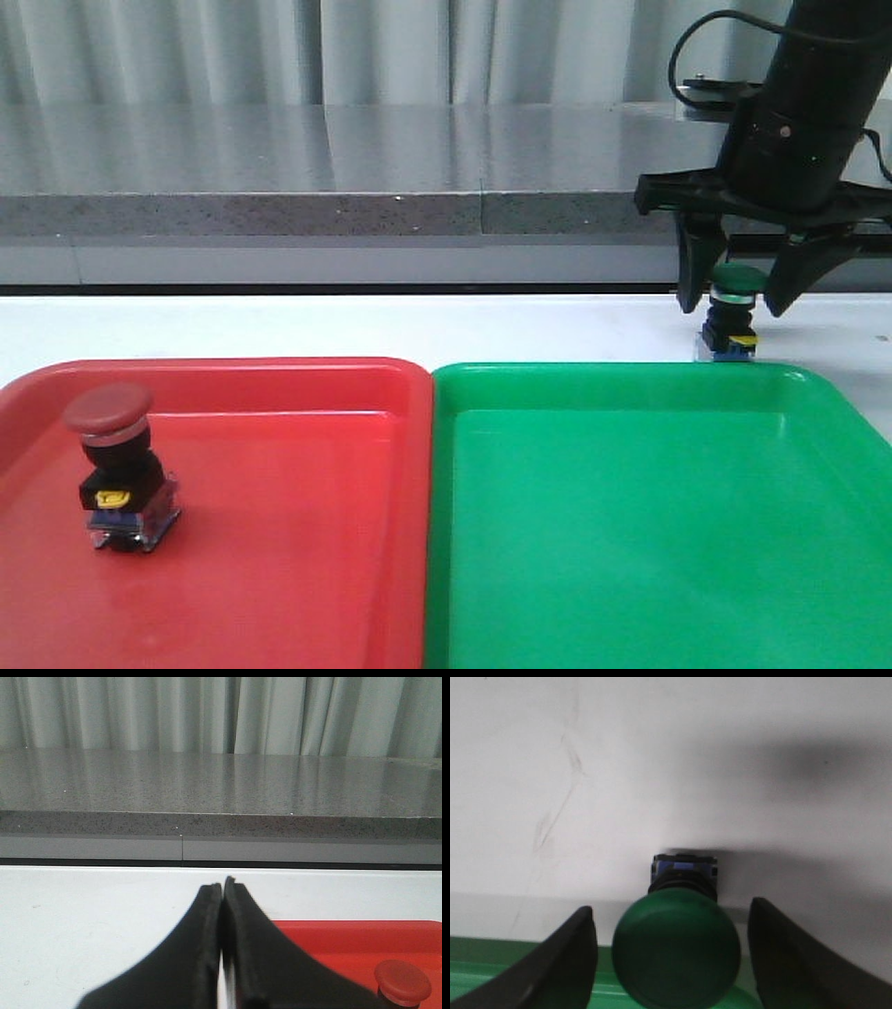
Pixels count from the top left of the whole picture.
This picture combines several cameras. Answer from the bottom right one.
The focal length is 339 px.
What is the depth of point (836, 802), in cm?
16.8
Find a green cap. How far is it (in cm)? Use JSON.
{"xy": [677, 947], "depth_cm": 10.0}
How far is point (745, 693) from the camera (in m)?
0.166
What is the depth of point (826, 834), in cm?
17.0
